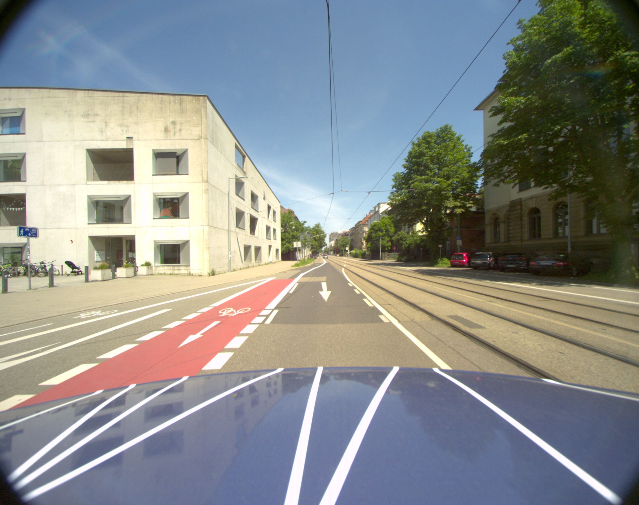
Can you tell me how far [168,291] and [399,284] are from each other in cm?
1211

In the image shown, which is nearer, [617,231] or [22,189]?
[617,231]

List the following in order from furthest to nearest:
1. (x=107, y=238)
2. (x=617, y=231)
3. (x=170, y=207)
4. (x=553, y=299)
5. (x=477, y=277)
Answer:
1. (x=170, y=207)
2. (x=107, y=238)
3. (x=477, y=277)
4. (x=617, y=231)
5. (x=553, y=299)

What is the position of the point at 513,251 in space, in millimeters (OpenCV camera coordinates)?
(19190, -357, 22375)

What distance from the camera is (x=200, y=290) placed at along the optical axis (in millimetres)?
11939

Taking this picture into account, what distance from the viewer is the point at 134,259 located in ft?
61.1

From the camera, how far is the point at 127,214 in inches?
669

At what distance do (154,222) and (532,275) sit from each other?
25819mm

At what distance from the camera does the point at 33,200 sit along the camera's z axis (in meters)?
16.9

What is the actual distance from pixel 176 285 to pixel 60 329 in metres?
7.50

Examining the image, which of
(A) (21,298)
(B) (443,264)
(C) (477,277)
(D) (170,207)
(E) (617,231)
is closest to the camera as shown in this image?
(A) (21,298)

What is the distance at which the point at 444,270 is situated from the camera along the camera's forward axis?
22632 millimetres

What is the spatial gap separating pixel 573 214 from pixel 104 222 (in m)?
37.2

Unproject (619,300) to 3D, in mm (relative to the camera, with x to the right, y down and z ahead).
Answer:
(10357, 1593, 7775)

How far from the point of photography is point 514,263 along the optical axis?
1591cm

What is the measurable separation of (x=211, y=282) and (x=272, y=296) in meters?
7.81

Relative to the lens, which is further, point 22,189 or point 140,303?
point 22,189

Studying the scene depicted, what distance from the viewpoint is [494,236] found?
87.2ft

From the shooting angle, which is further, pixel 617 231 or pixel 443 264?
pixel 443 264

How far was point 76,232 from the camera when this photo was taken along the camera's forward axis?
16887 millimetres

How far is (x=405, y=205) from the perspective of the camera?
2892 cm

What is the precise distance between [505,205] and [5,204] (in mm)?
45518

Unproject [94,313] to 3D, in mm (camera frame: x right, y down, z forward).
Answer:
(-7243, 1868, 7166)
